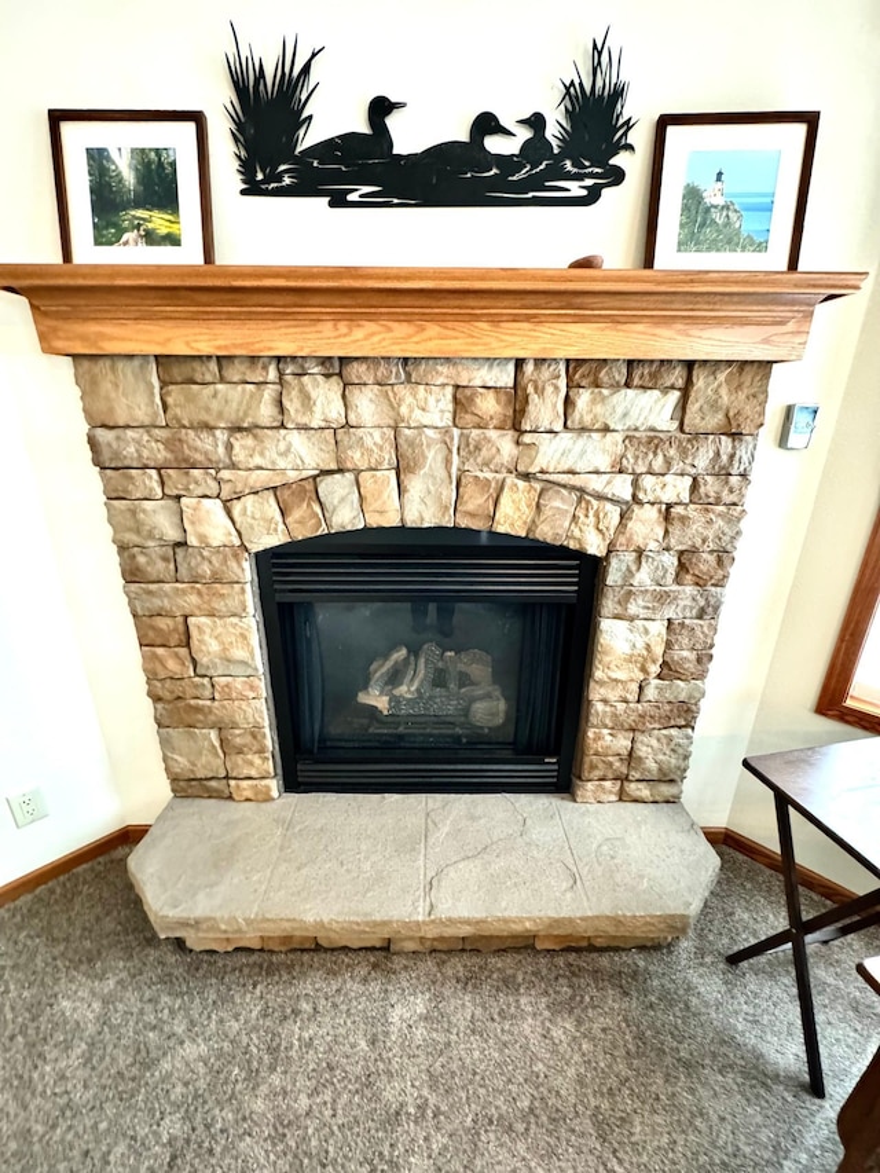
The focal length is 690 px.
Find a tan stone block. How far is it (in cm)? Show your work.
Position in the image: (158, 448)
Endpoints: (90, 446), (227, 450)
Size in the image = sqrt((227 - 90)^2 + (450 - 446)^2) = 137 px
True size: about 32.8 cm
Depth = focal length * true size / size in the image = 690 * 32.8 / 137 = 165.2 cm
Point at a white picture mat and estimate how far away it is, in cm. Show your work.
Position in the image: (730, 143)
Endpoints: (660, 267), (792, 123)
Size in the image = sqrt((792 - 660)^2 + (267 - 123)^2) = 195 px
True size: about 43.2 cm
Depth = focal length * true size / size in the image = 690 * 43.2 / 195 = 152.9 cm
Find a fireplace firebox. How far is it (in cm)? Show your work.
Position in the image: (426, 660)
Endpoints: (267, 655), (583, 663)
Size in the image = sqrt((583 - 267)^2 + (663 - 655)^2) = 316 px
True size: about 92.4 cm
Depth = focal length * true size / size in the image = 690 * 92.4 / 316 = 201.8 cm
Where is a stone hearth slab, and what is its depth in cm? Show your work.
Position in the image: (421, 872)
Endpoints: (132, 872), (714, 872)
Size in the image = 714 - 132 = 582 px
True size: about 150.8 cm
Depth = focal length * true size / size in the image = 690 * 150.8 / 582 = 178.8 cm
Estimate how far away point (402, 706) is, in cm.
211.4
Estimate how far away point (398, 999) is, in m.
1.689
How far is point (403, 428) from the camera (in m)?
1.638
